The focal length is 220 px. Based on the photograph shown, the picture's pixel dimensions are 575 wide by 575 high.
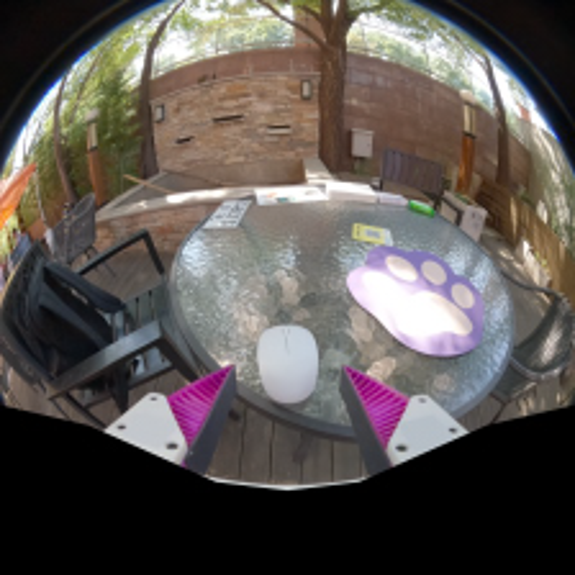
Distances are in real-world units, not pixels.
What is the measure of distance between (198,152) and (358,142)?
95.32 inches

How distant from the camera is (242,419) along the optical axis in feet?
2.747

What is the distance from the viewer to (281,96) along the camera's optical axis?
2234mm

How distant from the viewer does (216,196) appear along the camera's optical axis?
4.944ft

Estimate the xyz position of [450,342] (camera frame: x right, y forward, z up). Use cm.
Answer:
(22.7, 24.4, -7.8)

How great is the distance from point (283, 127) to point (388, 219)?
290.0 centimetres

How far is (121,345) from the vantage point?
1.144ft

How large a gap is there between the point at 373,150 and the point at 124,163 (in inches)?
153.53

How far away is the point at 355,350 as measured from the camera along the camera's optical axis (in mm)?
254

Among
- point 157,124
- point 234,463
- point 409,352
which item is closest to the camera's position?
point 409,352

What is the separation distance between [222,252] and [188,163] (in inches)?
136.09

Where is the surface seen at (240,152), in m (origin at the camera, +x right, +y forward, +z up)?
(-0.707, 2.840, 1.980)

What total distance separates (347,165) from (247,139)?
1.606 m

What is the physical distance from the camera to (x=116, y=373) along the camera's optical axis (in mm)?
441

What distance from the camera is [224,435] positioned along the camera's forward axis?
77.6 cm

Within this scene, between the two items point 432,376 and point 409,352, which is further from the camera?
point 409,352

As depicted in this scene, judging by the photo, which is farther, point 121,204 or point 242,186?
point 242,186

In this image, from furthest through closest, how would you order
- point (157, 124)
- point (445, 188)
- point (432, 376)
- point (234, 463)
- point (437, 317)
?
point (445, 188) → point (157, 124) → point (234, 463) → point (437, 317) → point (432, 376)

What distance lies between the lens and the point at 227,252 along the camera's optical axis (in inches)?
16.41

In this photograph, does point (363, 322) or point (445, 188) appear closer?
point (363, 322)

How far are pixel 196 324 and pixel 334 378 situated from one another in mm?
192

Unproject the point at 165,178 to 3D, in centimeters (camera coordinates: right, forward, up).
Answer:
(-194.2, 286.8, 172.1)

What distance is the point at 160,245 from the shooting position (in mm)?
1773
